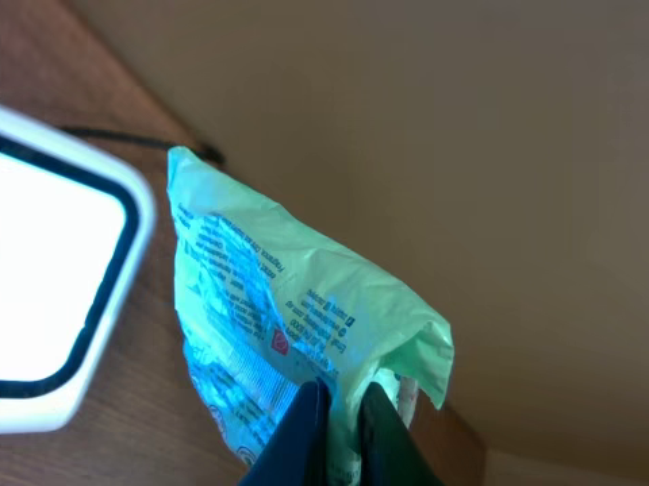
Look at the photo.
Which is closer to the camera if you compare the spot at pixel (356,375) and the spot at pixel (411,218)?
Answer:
the spot at pixel (356,375)
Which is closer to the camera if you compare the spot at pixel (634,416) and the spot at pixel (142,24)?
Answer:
the spot at pixel (142,24)
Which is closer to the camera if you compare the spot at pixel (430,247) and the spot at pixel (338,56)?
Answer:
the spot at pixel (338,56)
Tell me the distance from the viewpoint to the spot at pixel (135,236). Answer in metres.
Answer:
0.179 m
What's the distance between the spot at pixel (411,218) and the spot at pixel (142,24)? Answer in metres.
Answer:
0.192 m
